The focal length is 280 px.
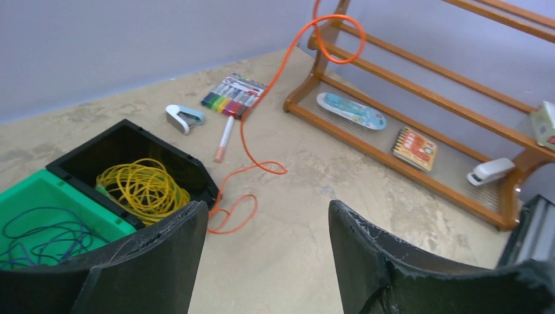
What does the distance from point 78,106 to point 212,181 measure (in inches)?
12.93

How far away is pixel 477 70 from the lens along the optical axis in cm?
60.6

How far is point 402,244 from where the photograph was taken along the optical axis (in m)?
0.09

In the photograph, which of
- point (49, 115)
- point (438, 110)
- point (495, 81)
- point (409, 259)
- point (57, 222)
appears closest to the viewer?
point (409, 259)

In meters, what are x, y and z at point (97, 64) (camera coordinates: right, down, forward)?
(-0.342, -0.176, 0.516)

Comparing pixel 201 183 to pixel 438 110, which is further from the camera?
pixel 438 110

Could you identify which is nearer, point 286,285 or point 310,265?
point 286,285

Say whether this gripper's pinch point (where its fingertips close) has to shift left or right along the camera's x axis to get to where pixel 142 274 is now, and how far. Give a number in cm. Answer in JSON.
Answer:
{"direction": "left", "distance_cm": 3.1}

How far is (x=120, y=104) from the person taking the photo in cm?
54.4

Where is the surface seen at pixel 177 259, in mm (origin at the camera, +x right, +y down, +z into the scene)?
(-39, 37, 104)

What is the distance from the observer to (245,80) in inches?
25.96

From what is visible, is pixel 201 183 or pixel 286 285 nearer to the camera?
pixel 286 285

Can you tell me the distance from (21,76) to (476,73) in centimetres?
86.5

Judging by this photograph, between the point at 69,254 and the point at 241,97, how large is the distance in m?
0.41

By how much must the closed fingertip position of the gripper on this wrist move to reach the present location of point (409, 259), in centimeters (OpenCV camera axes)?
(4.1, 0.1, -7.5)

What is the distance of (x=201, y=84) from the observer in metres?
0.64

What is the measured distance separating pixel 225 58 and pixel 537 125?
66.1cm

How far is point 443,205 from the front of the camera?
0.54m

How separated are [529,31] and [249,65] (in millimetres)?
557

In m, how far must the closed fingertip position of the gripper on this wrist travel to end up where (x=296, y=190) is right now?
0.35

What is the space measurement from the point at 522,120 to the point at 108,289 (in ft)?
2.22

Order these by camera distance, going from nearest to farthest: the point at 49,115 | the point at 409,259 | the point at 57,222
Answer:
the point at 409,259
the point at 57,222
the point at 49,115

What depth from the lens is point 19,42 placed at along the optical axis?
1.386 ft

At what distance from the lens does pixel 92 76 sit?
523mm

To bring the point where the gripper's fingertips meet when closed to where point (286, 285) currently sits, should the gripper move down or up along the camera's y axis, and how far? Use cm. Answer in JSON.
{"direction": "down", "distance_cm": 14.6}

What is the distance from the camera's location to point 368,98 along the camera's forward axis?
69.8cm

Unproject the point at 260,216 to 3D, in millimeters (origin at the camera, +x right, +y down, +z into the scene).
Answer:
(-33, 89, 445)
